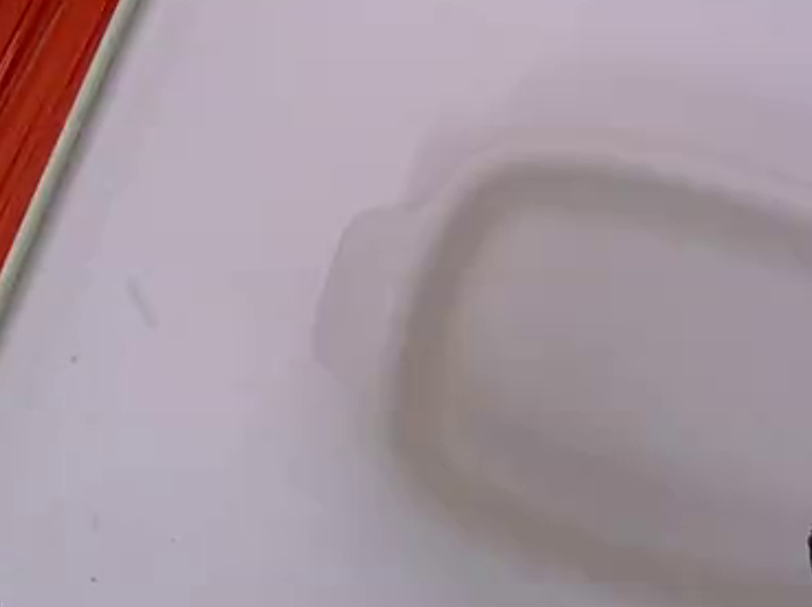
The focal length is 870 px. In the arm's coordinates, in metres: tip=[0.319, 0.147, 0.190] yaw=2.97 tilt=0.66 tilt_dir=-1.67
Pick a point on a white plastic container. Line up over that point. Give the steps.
White plastic container: pixel (687, 374)
Going straight down, the gripper lands at: (449, 427)
Gap right in the picture: about 0.086 m
Gap up in the picture: about 0.018 m
Picture right, in the arm's axes = (cos(yaw), sin(yaw)) = (cos(2.97), sin(2.97)) = (-0.985, 0.171)
Picture up, in the arm's axes = (-sin(yaw), cos(yaw)) = (-0.171, -0.985)
Move = gap right * picture right + gap up * picture up = 0.086 * (-0.985, 0.171) + 0.018 * (-0.171, -0.985) = (-0.088, -0.003) m
Target = tip + move = (0.319, 0.147) + (-0.088, -0.003) = (0.231, 0.144) m
Distance to move = sqrt((-0.088)^2 + (-0.003)^2) = 0.088 m
Lined up to begin with (within 0.02 m)? 0.088 >= 0.02, so no
